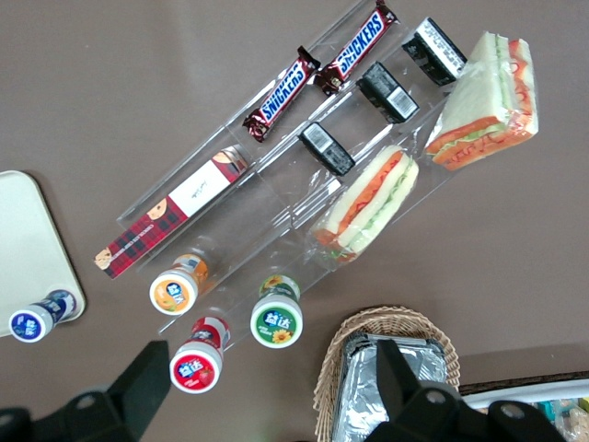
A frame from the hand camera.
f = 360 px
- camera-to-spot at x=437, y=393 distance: 95 millimeters
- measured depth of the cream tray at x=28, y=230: 585 millimeters
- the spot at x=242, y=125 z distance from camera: 544 millimeters
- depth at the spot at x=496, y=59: 350 millimeters
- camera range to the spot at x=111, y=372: 648 millimeters
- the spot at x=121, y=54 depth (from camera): 528 millimeters
